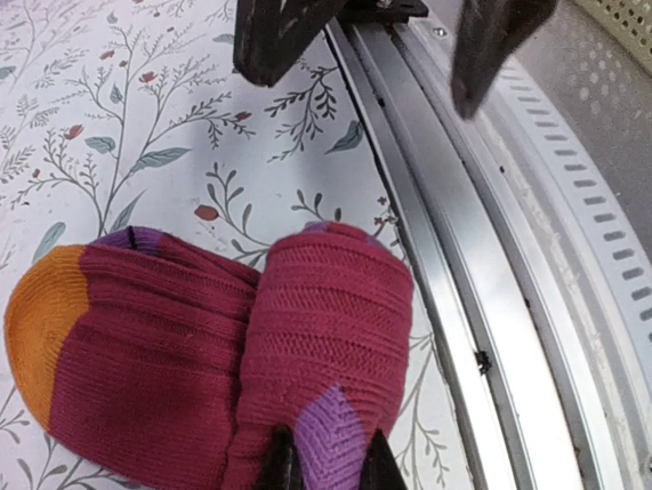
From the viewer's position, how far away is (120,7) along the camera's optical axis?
0.860ft

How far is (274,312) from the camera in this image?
0.310 ft

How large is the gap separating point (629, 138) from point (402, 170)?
0.174 m

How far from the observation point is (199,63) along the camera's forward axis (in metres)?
0.211

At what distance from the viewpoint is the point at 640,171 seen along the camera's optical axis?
0.600 feet

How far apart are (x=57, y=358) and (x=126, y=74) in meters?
0.182

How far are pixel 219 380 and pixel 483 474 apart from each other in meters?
0.093

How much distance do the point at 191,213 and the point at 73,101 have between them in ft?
0.434

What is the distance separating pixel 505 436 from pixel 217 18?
0.299 meters

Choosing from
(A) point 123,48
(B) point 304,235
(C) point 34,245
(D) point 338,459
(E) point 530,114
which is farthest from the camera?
(A) point 123,48

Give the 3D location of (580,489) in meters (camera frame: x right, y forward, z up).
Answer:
(0.094, 0.103, -0.090)

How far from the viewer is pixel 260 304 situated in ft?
0.327

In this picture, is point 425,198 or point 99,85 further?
point 99,85

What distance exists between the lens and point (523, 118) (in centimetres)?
19.6

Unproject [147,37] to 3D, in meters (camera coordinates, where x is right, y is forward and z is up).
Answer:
(-0.127, 0.231, 0.148)

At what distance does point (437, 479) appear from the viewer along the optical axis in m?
0.108

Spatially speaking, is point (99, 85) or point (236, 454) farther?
point (99, 85)

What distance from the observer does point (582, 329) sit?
13.4cm

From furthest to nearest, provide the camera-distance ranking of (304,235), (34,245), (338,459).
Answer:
(34,245), (304,235), (338,459)

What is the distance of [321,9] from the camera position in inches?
4.83

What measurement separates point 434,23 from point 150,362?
0.274 m

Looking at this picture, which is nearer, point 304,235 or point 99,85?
point 304,235

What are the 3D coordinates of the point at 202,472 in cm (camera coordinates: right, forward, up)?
(-3.6, 9.6, -6.6)
